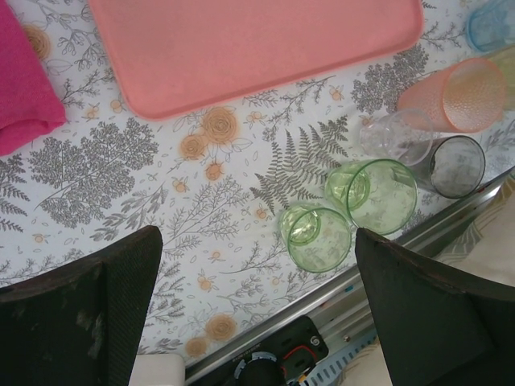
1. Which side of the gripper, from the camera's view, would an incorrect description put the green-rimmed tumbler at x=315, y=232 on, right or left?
Left
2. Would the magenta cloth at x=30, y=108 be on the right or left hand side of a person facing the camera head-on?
Right
